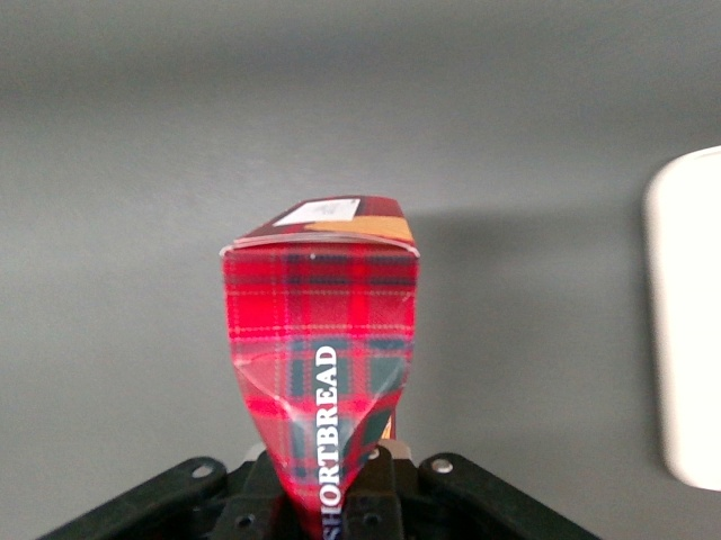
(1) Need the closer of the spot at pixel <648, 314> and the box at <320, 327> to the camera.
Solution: The box at <320, 327>
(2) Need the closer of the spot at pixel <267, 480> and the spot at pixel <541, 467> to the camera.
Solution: The spot at pixel <267, 480>
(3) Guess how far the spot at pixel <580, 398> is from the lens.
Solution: 348 mm
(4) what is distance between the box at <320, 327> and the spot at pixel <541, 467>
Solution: 346 mm
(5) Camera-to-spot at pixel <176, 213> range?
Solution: 334 mm
